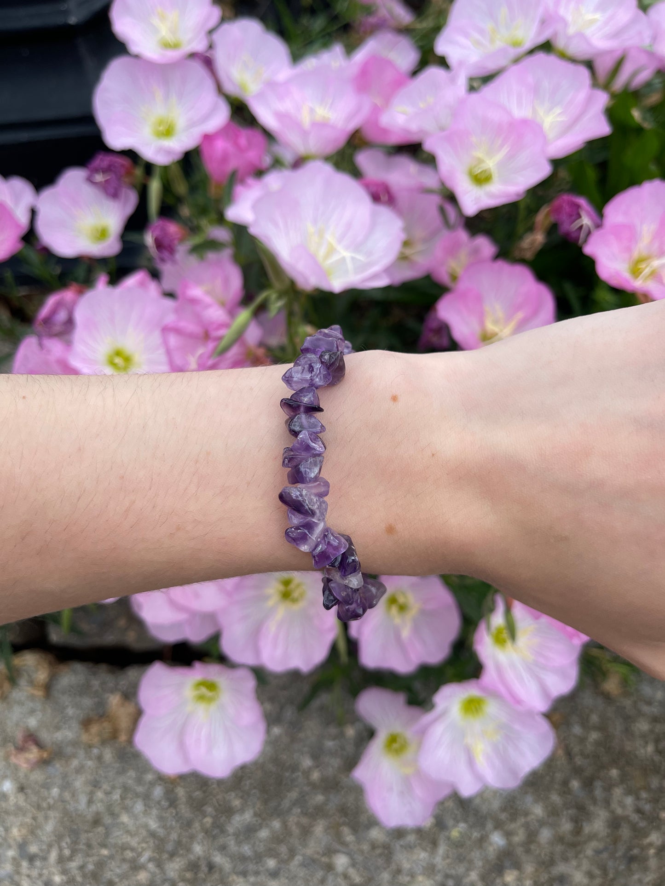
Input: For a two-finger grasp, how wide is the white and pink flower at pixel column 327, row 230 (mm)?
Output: Approx. 44 millimeters.
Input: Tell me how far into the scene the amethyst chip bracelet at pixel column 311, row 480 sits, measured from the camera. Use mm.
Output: Approx. 278 millimeters.
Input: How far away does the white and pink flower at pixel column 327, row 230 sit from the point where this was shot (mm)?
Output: Approx. 327 millimeters.
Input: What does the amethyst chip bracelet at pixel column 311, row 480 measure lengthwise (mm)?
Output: Approx. 74 millimeters.
